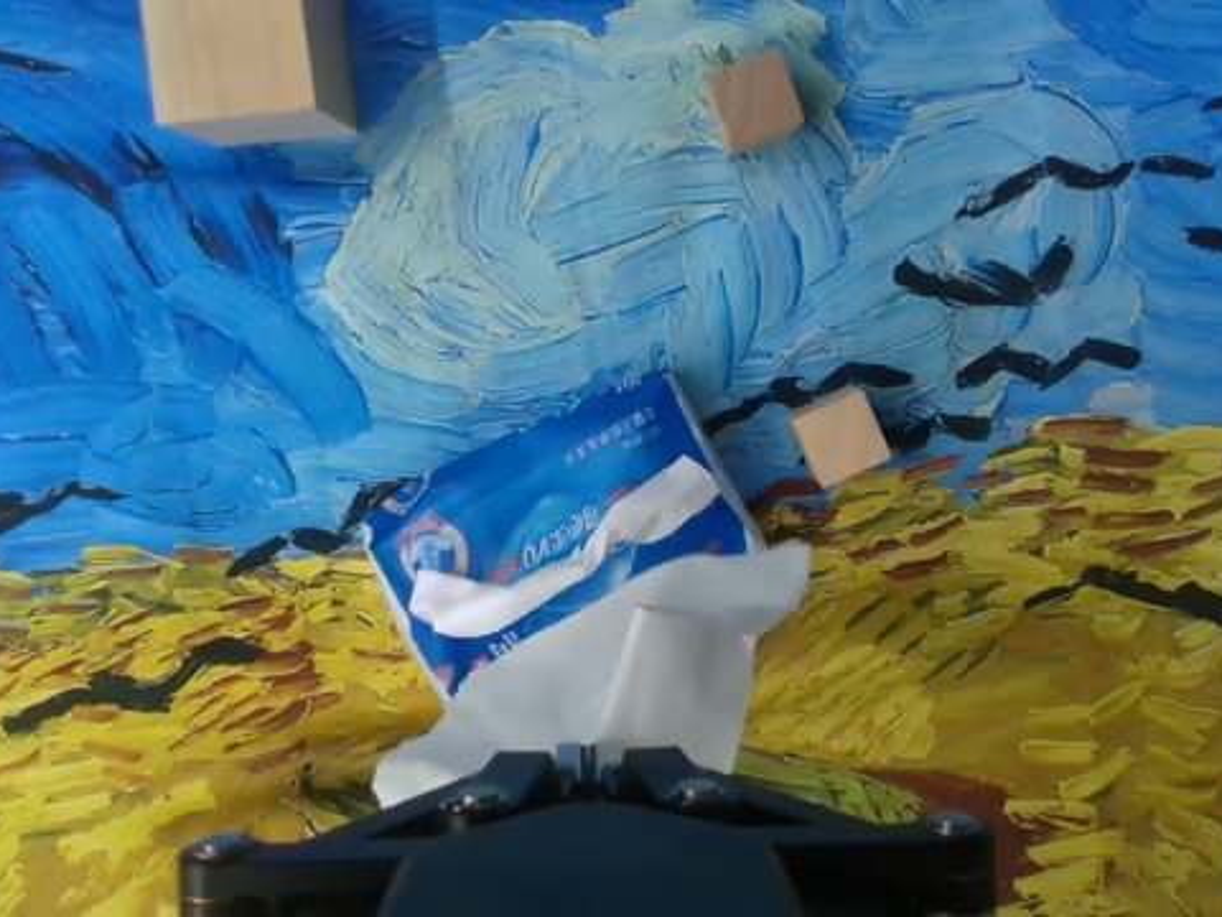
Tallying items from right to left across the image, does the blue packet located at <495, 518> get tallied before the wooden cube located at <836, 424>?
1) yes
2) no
2

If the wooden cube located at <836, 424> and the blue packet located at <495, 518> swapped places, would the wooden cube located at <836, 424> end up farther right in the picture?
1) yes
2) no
2

